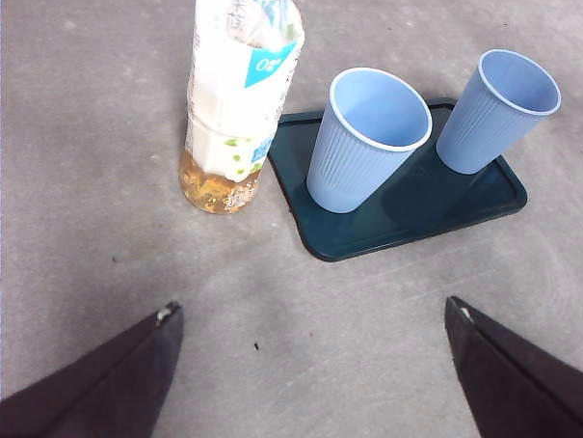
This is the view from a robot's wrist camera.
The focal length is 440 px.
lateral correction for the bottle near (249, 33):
left
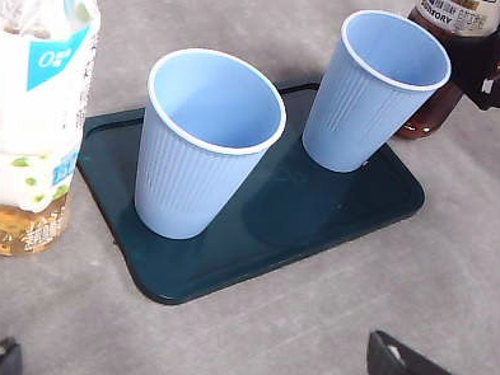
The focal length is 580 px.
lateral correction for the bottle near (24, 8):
left
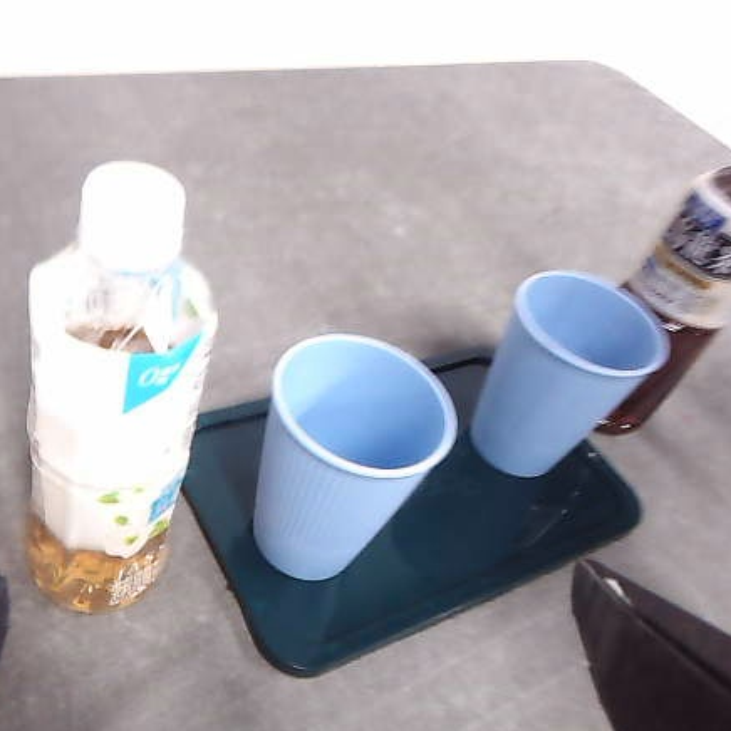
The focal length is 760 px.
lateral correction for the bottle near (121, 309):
left
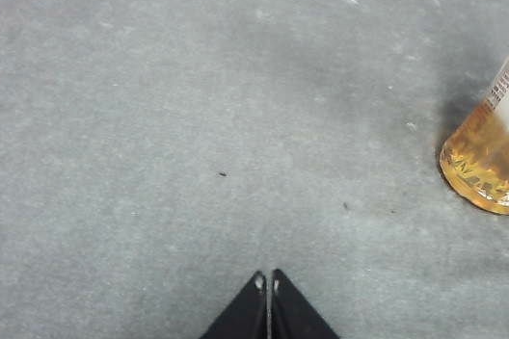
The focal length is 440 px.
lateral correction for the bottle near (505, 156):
right
